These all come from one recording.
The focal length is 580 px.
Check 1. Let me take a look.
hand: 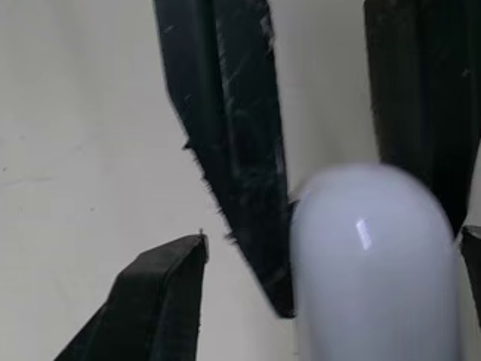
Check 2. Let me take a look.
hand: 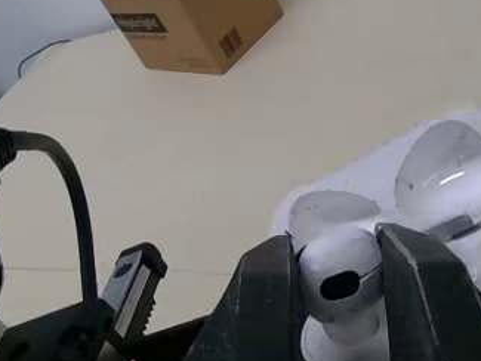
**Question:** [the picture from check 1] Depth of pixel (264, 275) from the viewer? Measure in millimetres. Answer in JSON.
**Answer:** {"answer_mm": 86}

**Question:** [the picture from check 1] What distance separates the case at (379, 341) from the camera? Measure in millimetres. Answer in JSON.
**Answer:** {"answer_mm": 74}

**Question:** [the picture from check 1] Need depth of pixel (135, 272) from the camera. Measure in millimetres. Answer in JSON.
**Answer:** {"answer_mm": 82}

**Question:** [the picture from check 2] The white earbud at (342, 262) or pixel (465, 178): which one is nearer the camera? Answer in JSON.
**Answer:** {"answer": "white earbud at (342, 262)"}

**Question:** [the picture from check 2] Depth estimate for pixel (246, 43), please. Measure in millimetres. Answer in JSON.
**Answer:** {"answer_mm": 605}

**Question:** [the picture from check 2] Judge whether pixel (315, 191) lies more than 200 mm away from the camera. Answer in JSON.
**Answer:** {"answer": false}

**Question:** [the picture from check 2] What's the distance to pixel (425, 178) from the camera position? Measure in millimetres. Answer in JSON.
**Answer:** {"answer_mm": 118}

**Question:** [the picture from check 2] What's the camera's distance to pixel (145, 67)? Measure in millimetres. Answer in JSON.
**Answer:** {"answer_mm": 696}

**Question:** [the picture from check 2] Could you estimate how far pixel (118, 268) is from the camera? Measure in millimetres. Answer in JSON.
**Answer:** {"answer_mm": 185}

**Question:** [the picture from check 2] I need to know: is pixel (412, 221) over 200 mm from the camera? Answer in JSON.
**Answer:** {"answer": false}

